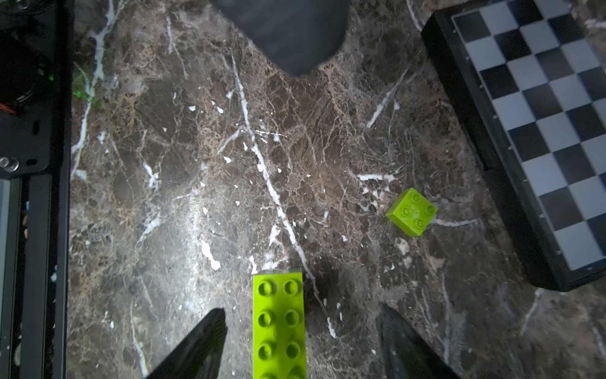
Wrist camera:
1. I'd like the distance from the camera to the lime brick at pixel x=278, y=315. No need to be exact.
About 5 inches
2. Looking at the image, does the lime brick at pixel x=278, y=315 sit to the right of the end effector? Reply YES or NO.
NO
